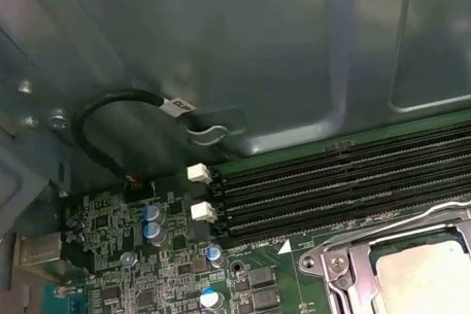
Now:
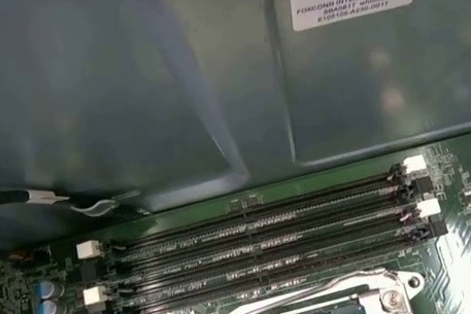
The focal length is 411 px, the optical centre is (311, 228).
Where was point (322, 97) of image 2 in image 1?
[435, 7]
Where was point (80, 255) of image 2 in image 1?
[191, 176]
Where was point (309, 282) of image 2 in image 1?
[402, 216]
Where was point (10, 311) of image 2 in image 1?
[113, 237]
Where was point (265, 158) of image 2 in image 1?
[366, 91]
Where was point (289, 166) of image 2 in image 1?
[384, 110]
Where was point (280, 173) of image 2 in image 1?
[373, 119]
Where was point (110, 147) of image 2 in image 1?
[248, 46]
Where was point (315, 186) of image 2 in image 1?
[405, 133]
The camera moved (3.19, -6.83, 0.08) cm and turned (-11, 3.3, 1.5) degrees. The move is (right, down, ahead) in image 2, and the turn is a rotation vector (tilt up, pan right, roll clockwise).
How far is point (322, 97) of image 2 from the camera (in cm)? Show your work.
Same point in image 1: (435, 7)
Lens distortion: small
Without the rotation = (435, 7) rotated by (11, -3.3, -1.5) degrees = (417, -106)
Shift in y = -106 - 97 = -203 px
Pixels from centre = -106 - 228 = -334 px
Depth = (focal length * move down - pixels from centre * move ahead) / shift = (411 * (-6.83) - (-334) * 0.08) / (-203) = (-2807.13 - (-26.72)) / (-203) = -2780.41 / (-203) = 13.7 cm
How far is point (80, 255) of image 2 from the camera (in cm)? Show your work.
Same point in image 1: (191, 176)
Lens distortion: small
Without the rotation = (191, 176) rotated by (11, -3.3, -1.5) degrees = (156, 95)
Shift in y = 95 - 255 = -160 px
Pixels from centre = 95 - 228 = -133 px
Depth = (focal length * move down - pixels from centre * move ahead) / shift = (411 * (-6.83) - (-133) * 0.08) / (-160) = (-2807.13 - (-10.64)) / (-160) = -2796.49 / (-160) = 17.5 cm
